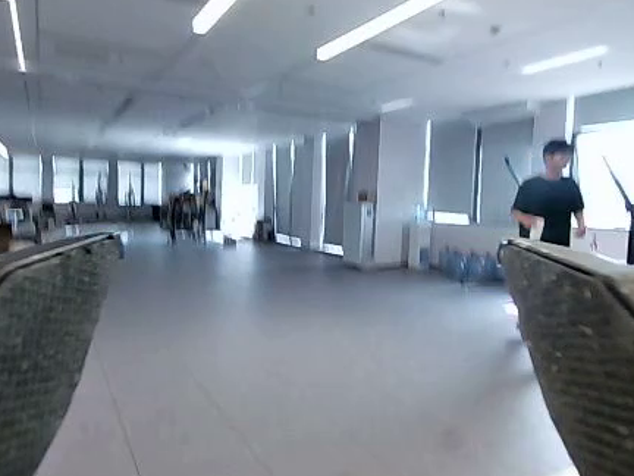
What's the distance from my viewpoint to pixel [33, 350]?
A: 74 mm
B: 120 mm
C: 28 mm
D: 46 mm
A
Guess how far pixel [85, 279] is from the lens.
A: 192 mm
B: 88 mm
C: 41 mm
B
How far does the camera sit from pixel [75, 322]?
A: 47 mm
B: 86 mm
B
How far from the camera would you say pixel [41, 356] is?
A: 24 mm
B: 76 mm
C: 42 mm
D: 13 mm
B
Along the viewing direction, how far away is pixel [44, 406]?
A: 144 mm
B: 79 mm
B
What's the camera's distance to pixel [74, 284]?
A: 26 mm
B: 84 mm
C: 38 mm
D: 56 mm
B
Camera-to-pixel [567, 316] range?
A: 73 mm
B: 34 mm
C: 50 mm
D: 23 mm
A
